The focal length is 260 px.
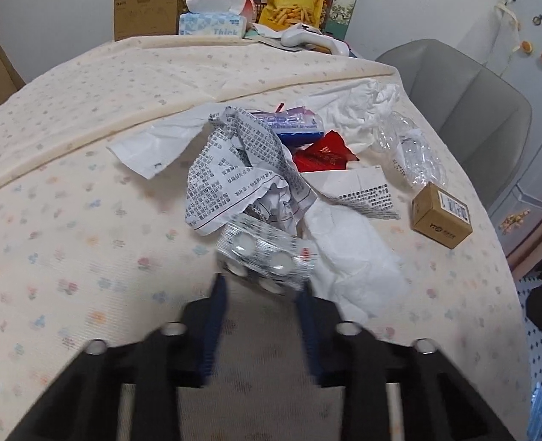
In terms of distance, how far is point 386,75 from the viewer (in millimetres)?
487

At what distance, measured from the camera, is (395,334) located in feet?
0.419

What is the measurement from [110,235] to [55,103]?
0.835 feet

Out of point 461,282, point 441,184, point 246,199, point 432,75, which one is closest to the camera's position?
point 246,199

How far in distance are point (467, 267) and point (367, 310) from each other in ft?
0.403

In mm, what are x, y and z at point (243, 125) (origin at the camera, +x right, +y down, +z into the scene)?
(-14, -48, 125)

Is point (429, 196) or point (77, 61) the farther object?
point (77, 61)

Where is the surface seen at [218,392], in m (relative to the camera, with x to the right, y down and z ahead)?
(-0.022, 0.077, 0.097)

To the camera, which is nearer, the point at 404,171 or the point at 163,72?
the point at 404,171

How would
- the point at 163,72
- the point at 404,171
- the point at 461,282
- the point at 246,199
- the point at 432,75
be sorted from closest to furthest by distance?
the point at 246,199 < the point at 461,282 < the point at 404,171 < the point at 163,72 < the point at 432,75

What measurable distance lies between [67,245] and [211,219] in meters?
0.096

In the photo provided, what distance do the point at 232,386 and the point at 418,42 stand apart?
33.06 inches

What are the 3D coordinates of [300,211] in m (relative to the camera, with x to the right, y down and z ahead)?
(0.015, -0.005, 0.135)

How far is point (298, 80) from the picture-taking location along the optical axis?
1.063 ft

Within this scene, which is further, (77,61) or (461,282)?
(77,61)

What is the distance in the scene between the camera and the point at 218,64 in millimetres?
330

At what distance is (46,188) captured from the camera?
0.478ft

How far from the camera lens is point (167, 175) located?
0.176 metres

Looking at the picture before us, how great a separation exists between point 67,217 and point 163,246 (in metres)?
0.076

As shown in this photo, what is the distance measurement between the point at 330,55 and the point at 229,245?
0.433 m

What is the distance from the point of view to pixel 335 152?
0.605 feet

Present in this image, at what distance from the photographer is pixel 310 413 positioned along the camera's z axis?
9.6cm

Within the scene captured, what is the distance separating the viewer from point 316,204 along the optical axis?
0.143 m
